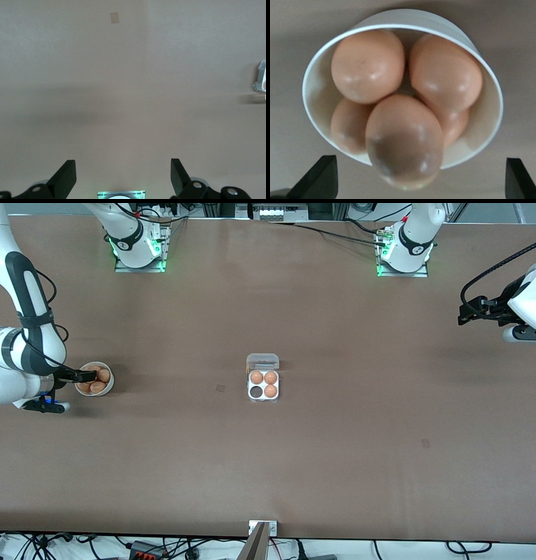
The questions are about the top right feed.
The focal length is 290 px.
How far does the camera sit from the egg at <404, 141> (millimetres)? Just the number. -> 149
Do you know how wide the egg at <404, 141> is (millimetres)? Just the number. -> 42
